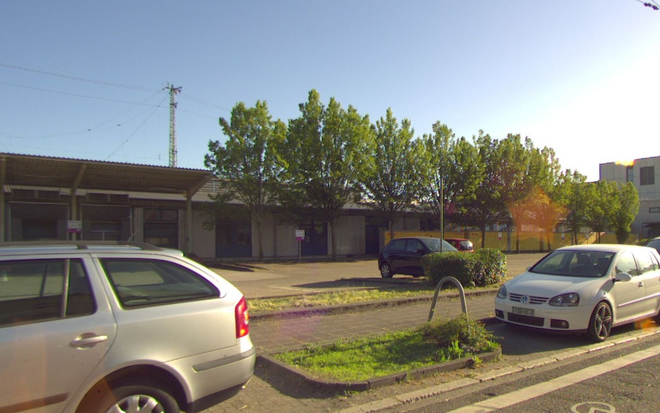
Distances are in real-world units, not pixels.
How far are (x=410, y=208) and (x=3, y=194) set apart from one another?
2587 cm

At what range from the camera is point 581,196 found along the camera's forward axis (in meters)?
46.2

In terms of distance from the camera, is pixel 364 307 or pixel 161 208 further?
pixel 161 208

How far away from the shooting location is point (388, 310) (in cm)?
900

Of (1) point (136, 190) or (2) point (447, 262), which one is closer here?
(2) point (447, 262)

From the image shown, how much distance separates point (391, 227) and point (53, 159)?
66.4 feet

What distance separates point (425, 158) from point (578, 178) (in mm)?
23251

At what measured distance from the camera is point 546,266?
851 centimetres

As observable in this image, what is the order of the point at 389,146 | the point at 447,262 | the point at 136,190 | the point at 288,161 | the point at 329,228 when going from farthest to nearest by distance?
1. the point at 329,228
2. the point at 389,146
3. the point at 136,190
4. the point at 288,161
5. the point at 447,262

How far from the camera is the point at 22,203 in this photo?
2602 centimetres

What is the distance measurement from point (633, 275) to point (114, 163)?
23511mm

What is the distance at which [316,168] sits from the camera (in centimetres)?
3116

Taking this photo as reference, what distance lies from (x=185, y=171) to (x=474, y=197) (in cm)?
2058

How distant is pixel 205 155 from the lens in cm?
2874

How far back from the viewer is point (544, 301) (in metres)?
7.12

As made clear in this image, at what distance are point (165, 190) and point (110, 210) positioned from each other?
3618mm

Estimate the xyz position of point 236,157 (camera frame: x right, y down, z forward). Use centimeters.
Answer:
(-487, -250, 2661)

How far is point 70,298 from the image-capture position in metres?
3.15

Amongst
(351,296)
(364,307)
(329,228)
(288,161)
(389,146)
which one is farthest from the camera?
(329,228)

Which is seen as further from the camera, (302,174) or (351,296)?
(302,174)

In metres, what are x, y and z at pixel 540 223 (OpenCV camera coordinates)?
(20.70, 1.62, 46.04)

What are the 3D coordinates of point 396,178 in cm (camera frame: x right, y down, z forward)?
(434, -177, 3154)

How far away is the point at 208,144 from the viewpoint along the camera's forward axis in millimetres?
28239
